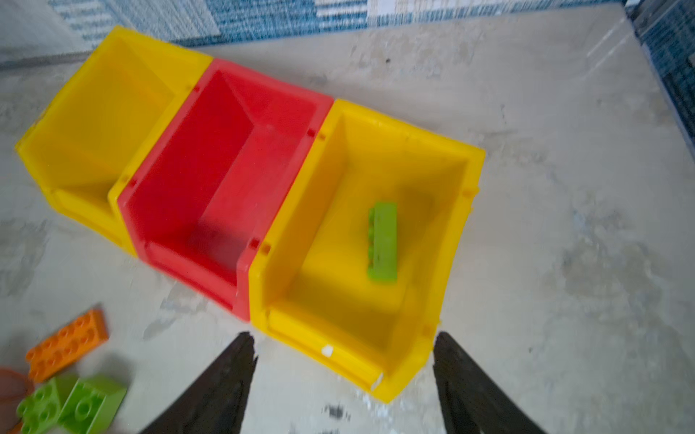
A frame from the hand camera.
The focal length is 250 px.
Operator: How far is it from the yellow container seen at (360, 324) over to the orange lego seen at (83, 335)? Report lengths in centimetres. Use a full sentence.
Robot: The direct distance between the yellow container seen at (360, 324) and the orange lego seen at (83, 335) works out to 25.6 centimetres.
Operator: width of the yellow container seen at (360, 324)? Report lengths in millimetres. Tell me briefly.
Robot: The yellow container seen at (360, 324) is roughly 119 millimetres across.
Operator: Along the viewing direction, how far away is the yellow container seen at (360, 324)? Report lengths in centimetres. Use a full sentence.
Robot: The distance between the lens and the yellow container seen at (360, 324) is 21.3 centimetres.
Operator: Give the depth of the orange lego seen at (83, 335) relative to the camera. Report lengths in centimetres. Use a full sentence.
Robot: The camera sees the orange lego seen at (83, 335) at a depth of 22.6 centimetres.
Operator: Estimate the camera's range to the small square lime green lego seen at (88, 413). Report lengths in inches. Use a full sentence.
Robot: Looking through the camera, the small square lime green lego seen at (88, 413) is about 7.9 inches away.
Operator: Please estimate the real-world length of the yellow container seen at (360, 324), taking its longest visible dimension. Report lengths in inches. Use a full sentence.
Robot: The estimate for the length of the yellow container seen at (360, 324) is 7.0 inches.
